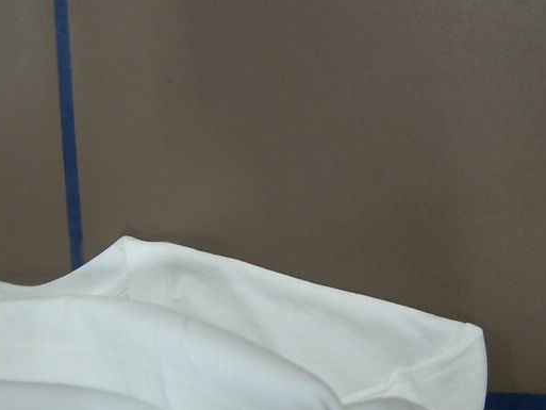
what depth is the spot at pixel column 277, row 216 at
(Unit: inches)
Answer:
approx. 11.1 inches
Along the viewing direction, how far away is the spot at pixel column 115, row 159 in inches?
Answer:
approx. 12.2 inches
Compute the depth of the spot at pixel column 42, row 160 in camera coordinates. (Unit: inches)
Answer:
approx. 12.9 inches
What is the distance between the camera and the spot at pixel column 63, row 70 in inches?
Answer:
approx. 12.6 inches
How far is the spot at pixel column 23, row 7 from me, looking through this camera in inches?
Answer:
approx. 12.9 inches
